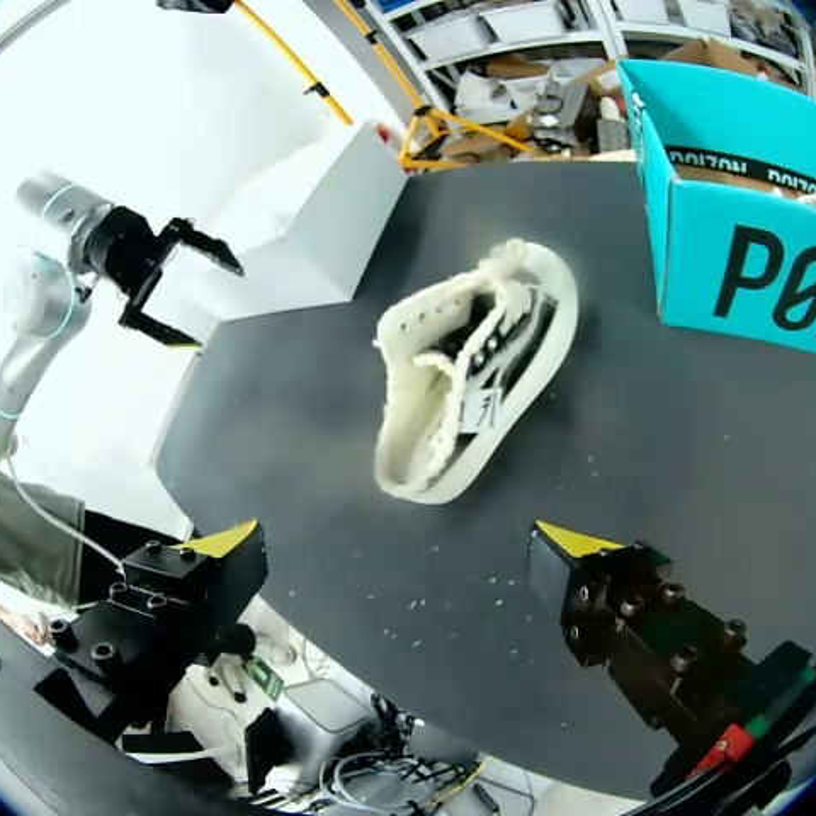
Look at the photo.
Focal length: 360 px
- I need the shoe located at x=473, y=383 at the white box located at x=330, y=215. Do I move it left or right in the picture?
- Left.
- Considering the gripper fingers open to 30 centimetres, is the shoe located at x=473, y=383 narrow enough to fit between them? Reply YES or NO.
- YES.
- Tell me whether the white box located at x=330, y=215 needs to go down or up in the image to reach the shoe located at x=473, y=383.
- Down.
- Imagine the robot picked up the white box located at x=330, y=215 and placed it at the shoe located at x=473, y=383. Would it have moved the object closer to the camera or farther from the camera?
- Closer.
